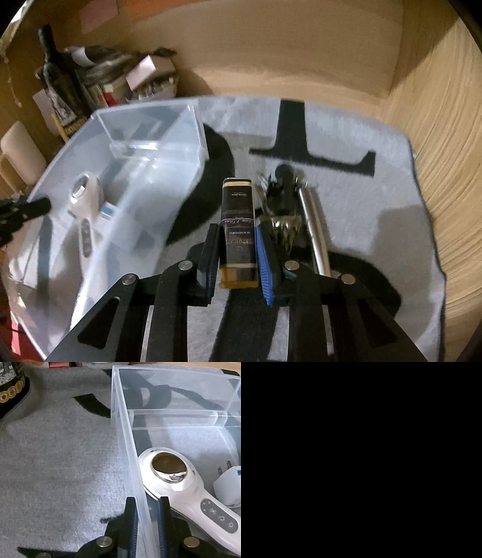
Question: Distance of the spot at <185, 392> from the lens? Answer in a sentence.
Answer: Its depth is about 21.3 cm.

Question: Distance of the spot at <175, 471> from the lens? Answer in a sentence.
Answer: Its depth is about 15.8 cm.

Question: Distance of the spot at <111, 530> from the lens? Answer in a sentence.
Answer: Its depth is about 9.4 cm.

Question: Distance of the spot at <172, 404> from the lens? Answer in a sentence.
Answer: Its depth is about 22.6 cm.

Question: Distance of the spot at <106, 542> from the lens? Answer in a sentence.
Answer: Its depth is about 8.0 cm.

Question: Distance of the spot at <87, 494> from the lens? Answer in a sentence.
Answer: Its depth is about 18.4 cm.

